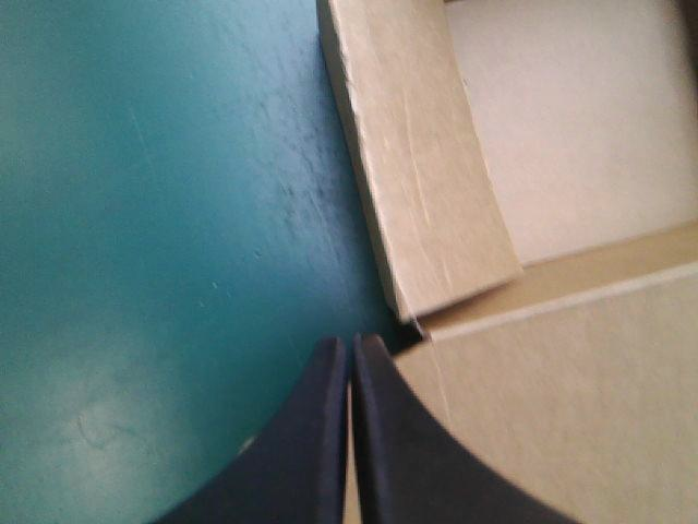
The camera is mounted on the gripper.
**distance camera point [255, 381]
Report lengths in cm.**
approx. 32.5cm

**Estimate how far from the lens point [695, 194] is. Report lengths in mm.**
approx. 349mm

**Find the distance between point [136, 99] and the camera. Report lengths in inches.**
approx. 13.1in

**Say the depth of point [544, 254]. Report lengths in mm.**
approx. 340mm

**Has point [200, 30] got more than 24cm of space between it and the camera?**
yep

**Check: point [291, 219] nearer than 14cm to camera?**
nope

